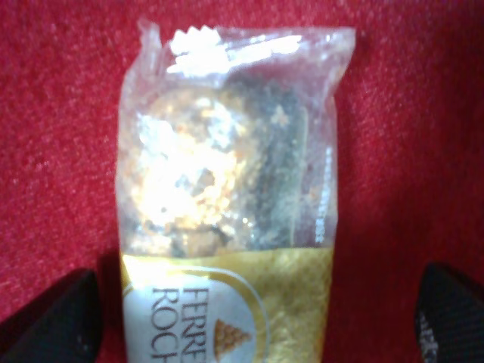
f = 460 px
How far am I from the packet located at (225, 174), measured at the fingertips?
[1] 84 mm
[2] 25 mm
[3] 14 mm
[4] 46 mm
4
